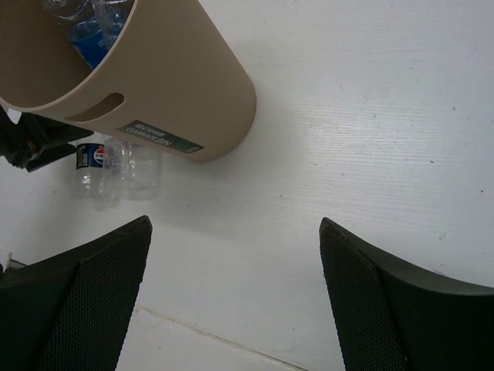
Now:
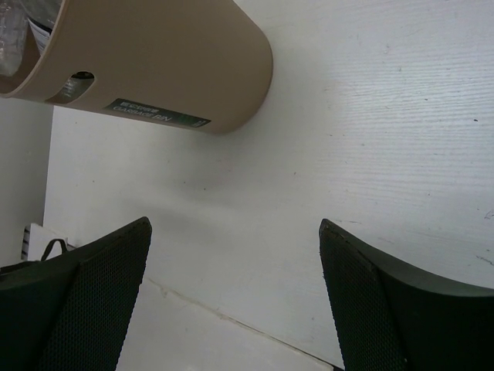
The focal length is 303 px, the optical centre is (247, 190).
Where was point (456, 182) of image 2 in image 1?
[418, 210]
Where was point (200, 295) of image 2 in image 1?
[176, 312]
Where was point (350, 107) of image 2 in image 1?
[332, 141]
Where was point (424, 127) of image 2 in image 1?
[393, 163]
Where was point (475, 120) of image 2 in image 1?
[432, 161]
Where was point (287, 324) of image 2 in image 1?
[268, 336]
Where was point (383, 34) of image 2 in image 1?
[361, 86]
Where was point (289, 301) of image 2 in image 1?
[271, 314]
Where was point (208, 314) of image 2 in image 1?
[185, 331]
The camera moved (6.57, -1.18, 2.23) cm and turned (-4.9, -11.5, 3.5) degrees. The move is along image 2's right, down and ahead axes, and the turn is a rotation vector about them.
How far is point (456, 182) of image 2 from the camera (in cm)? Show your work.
In image 1: (418, 210)
Lens distortion: small
With the camera's turn undone = (418, 210) rotated by (4.9, 11.5, -3.5) degrees = (510, 171)
Disparity in x = 510 - 456 = 54 px
Pixels from centre = 510 - 247 = 263 px
Depth = (focal length × move right - pixels from centre × move ahead) / disparity = (303 × 6.57 - 263 × 2.23) / 54 = (1990.71 - 586.49) / 54 = 1404.22 / 54 = 26.0 cm
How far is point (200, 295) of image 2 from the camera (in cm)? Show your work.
In image 1: (176, 312)
Lens distortion: small
With the camera's turn undone = (176, 312) rotated by (4.9, 11.5, -3.5) degrees = (246, 282)
Disparity in x = 246 - 200 = 46 px
Pixels from centre = 246 - 247 = -1 px
Depth = (focal length × move right - pixels from centre × move ahead) / disparity = (303 × 6.57 - (-1) × 2.23) / 46 = (1990.71 - (-2.23)) / 46 = 1992.94 / 46 = 43.3 cm
